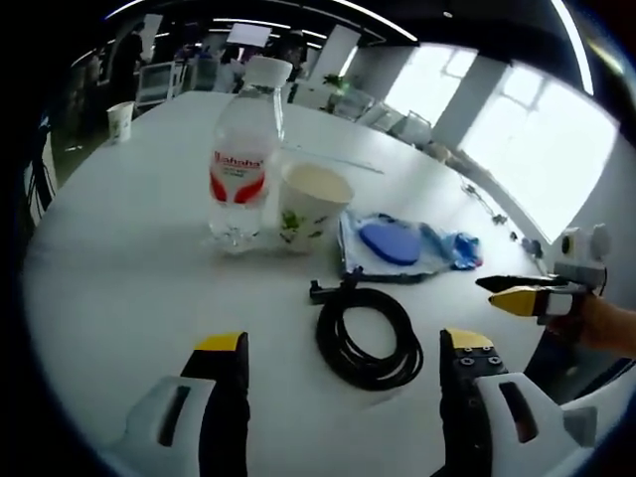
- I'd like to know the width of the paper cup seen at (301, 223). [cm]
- About 6.0 cm
